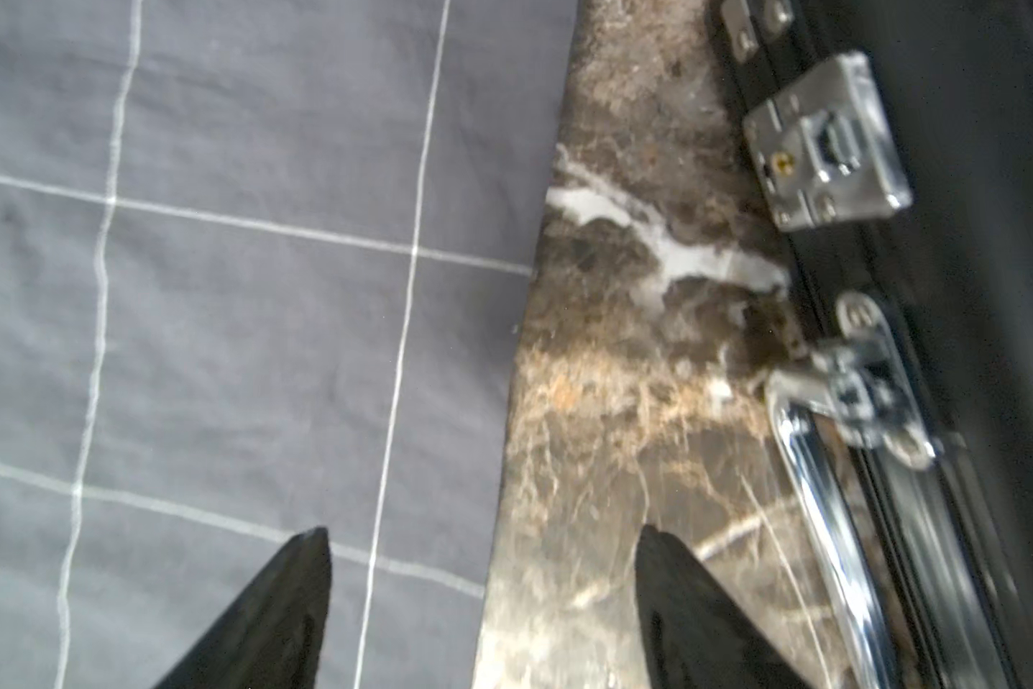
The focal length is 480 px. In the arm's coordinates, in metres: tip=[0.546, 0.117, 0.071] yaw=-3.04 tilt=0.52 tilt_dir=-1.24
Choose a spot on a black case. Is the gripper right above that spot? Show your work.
Black case: at (1026, 206)
Going straight down, the gripper lands at: (500, 458)
Offset right in the image ≈ 0.086 m
Offset up in the image ≈ 0.061 m
Image right, in the arm's axes = (cos(yaw), sin(yaw)) = (cos(-3.04), sin(-3.04)) = (-0.995, -0.101)
Image up, in the arm's axes = (-sin(yaw), cos(yaw)) = (0.101, -0.995)
Move = offset right · image right + offset up · image up = 0.086 · (-0.995, -0.101) + 0.061 · (0.101, -0.995) = (-0.079, -0.069) m
Target = tip + move = (0.546, 0.117) + (-0.079, -0.069) = (0.467, 0.048) m
Length of the move = √((-0.079)² + (-0.069)²) = 0.105 m
Lined up (within 0.02 m)? 0.105 ≥ 0.02, so no
